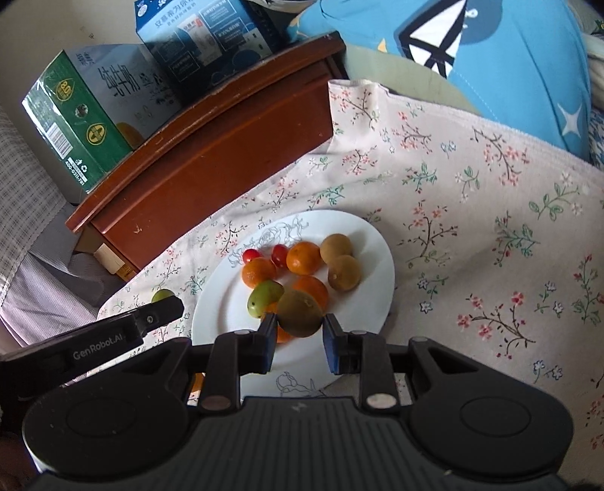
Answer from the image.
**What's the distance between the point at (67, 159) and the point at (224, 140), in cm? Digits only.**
24.4

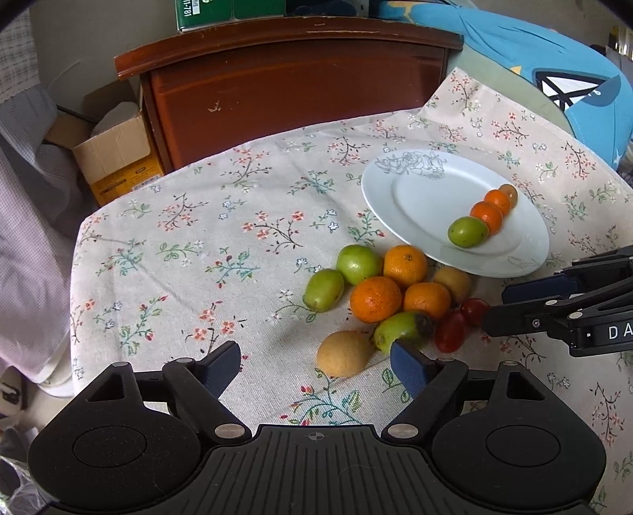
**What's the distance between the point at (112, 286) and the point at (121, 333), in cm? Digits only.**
5.3

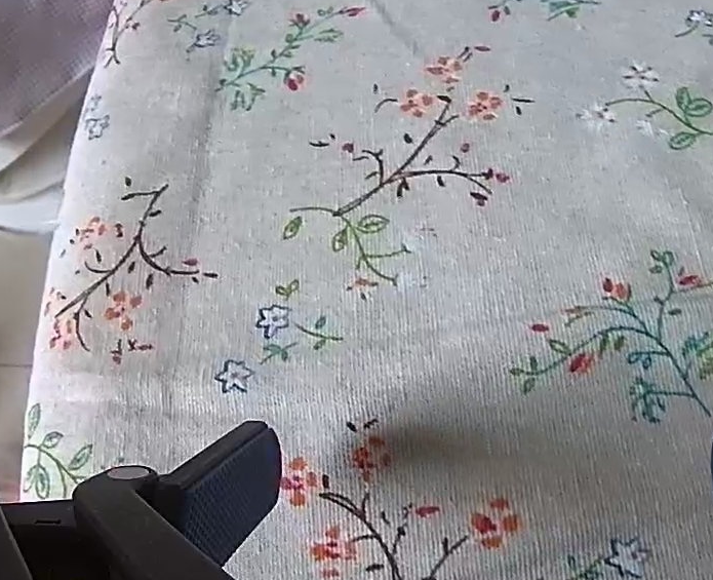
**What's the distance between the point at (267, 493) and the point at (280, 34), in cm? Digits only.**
16.4

